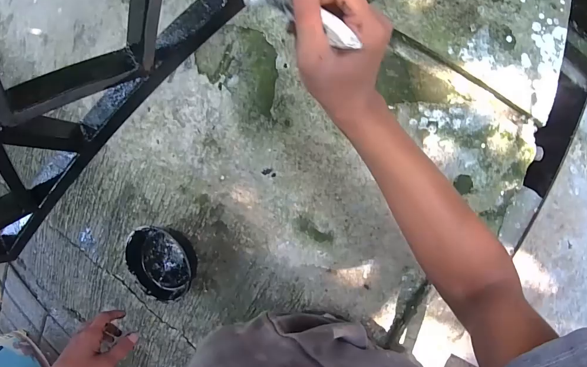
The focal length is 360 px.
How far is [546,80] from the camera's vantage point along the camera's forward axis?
0.409 meters

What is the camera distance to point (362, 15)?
0.740 feet

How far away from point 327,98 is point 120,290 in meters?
0.686

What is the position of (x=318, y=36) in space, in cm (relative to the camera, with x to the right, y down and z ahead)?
(1.7, -10.1, 23.4)

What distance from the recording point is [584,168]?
512 mm

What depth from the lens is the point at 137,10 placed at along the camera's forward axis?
313mm

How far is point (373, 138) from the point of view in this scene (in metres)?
0.295

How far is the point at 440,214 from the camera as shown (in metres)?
0.288

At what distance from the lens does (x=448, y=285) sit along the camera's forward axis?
30.7 centimetres

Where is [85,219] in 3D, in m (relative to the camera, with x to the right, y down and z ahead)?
(-0.473, 0.092, 0.725)

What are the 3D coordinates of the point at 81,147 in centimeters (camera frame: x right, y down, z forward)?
(-28.3, -4.2, 42.3)

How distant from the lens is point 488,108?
440 millimetres

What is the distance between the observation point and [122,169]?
67.1cm

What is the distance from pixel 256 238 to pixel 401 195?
34.7 cm
